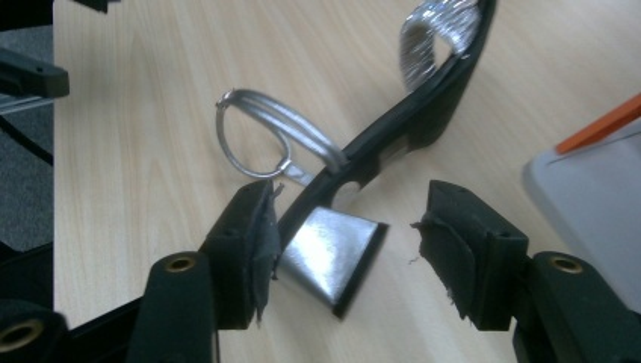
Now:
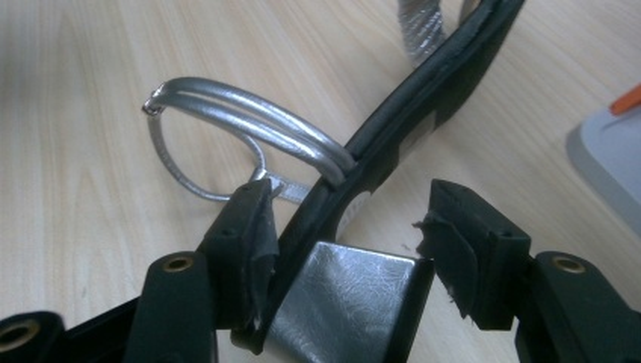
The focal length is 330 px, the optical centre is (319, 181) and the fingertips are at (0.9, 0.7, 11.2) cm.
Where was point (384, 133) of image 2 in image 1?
[370, 144]
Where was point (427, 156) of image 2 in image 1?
[415, 171]
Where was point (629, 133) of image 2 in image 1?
[569, 170]
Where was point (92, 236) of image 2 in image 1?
[160, 210]
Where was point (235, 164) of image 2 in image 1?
[267, 152]
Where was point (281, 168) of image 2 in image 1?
[301, 160]
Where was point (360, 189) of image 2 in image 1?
[349, 179]
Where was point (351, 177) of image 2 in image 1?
[344, 170]
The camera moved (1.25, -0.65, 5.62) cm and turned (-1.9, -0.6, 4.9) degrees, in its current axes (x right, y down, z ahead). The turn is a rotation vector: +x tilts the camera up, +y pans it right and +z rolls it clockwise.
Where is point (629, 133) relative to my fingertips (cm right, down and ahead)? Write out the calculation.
In image 1: (569, 170)
Lens distortion: small
Without the rotation = (569, 170) rotated by (1.9, 0.6, -4.9) degrees = (573, 137)
Disparity in x = 573 - 629 = -56 px
Pixels from centre = 573 - 319 = 254 px
Depth = (focal length * move right - pixels from centre * move ahead) / disparity = (330 * 1.25 - 254 * 5.62) / (-56) = (412.5 - 1427.48) / (-56) = -1014.98 / (-56) = 18.1 cm
Right of the camera ≈ 17.2 cm
Down from the camera ≈ -2.6 cm
Offset = (right, down, depth) - fingertips = (17.2, -2.6, 18.1) - (0.9, 0.7, 11.2) = (16.3, -3.3, 6.9) cm
Would closing now pinch that exact spot? no
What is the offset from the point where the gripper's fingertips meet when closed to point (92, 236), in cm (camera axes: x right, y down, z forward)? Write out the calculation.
In image 1: (160, 210)
Lens distortion: small
Without the rotation = (160, 210) rotated by (1.9, 0.6, -4.9) degrees = (167, 212)
Disparity in x = 167 - 92 = 75 px
Pixels from centre = 167 - 319 = -152 px
Depth = (focal length * move right - pixels from centre * move ahead) / disparity = (330 * 1.25 - (-152) * 5.62) / 75 = (412.5 - (-854.24)) / 75 = 1266.74 / 75 = 16.9 cm
Right of the camera = (x - centre x) * depth / focal length = (92 - 319) * 16.9 / 330 = -11.6 cm
Down from the camera = (y - centre y) * depth / focal length = (236 - 181) * 16.9 / 330 = 2.8 cm
Offset = (right, down, depth) - fingertips = (-11.6, 2.8, 16.9) - (0.9, 0.7, 11.2) = (-12.5, 2.1, 5.7) cm
Would closing now pinch that exact spot? no
